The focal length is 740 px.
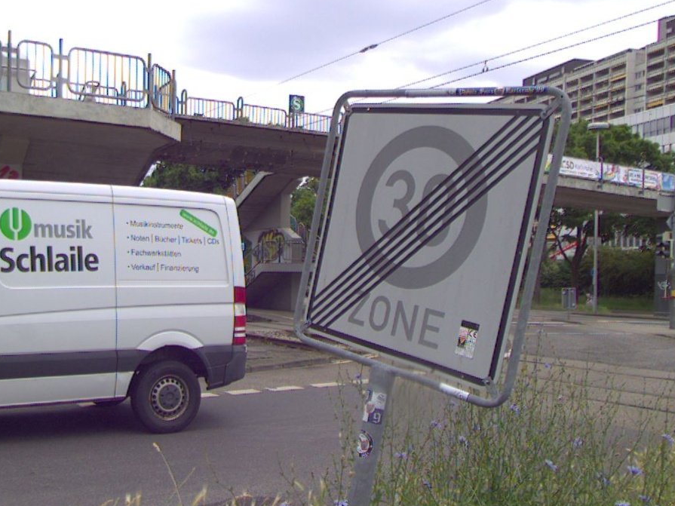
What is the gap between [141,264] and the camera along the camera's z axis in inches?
275

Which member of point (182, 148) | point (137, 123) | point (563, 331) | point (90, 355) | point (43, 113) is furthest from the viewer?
point (182, 148)

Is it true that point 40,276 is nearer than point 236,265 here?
Yes

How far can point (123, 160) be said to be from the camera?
15.8 metres

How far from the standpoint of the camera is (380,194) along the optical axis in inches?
103

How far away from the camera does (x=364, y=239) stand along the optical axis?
2643 mm

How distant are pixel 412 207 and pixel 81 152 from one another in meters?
13.9

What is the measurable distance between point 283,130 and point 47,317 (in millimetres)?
18688

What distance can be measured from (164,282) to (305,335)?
183 inches

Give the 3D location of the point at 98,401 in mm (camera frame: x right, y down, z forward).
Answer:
(-2792, 1665, 8311)

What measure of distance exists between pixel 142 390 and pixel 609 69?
564 cm

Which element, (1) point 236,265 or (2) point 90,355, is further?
(1) point 236,265

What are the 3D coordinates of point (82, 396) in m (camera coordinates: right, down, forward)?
(-2.39, 1.29, 6.66)

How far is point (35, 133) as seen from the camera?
14146 millimetres

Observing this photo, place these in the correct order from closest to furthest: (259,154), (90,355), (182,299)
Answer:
(90,355)
(182,299)
(259,154)

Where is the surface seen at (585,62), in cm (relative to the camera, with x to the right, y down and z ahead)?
(69, -52, 228)

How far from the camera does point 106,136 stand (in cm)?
1446

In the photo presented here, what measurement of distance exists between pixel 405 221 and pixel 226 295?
17.0ft

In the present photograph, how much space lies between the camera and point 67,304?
21.4 feet

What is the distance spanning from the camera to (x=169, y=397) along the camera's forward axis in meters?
7.15

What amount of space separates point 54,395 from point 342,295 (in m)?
4.69

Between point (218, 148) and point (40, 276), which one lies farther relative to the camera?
point (218, 148)

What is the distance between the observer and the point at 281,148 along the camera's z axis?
25.9 metres
